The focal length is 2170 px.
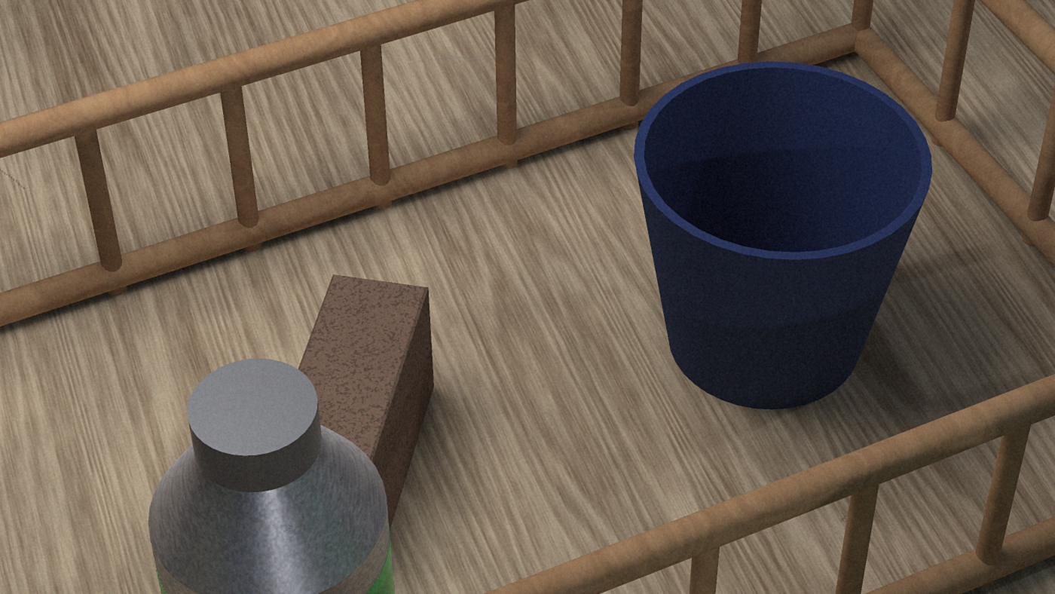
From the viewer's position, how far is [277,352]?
682 millimetres

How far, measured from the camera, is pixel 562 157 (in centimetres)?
74.6

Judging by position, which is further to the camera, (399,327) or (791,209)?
(791,209)

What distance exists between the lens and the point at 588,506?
25.12 inches

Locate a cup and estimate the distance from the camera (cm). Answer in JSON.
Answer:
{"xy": [778, 194], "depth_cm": 68.5}

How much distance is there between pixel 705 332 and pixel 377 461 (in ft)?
0.36

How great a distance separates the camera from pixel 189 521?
1.671ft

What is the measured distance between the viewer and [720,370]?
654 millimetres

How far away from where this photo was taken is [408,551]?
627 millimetres

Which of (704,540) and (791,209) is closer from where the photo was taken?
(704,540)

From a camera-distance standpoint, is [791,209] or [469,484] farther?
[791,209]

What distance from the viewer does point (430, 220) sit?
0.72 m

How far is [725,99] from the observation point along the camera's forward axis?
2.173 ft

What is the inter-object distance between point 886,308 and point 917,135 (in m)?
0.08

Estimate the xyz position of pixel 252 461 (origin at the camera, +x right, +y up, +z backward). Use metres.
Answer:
(-0.062, -0.037, -0.492)

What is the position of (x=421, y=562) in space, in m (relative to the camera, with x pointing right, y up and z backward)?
(-0.030, -0.076, -0.624)

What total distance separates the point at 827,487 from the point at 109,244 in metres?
0.26

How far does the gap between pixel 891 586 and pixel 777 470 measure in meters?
0.06
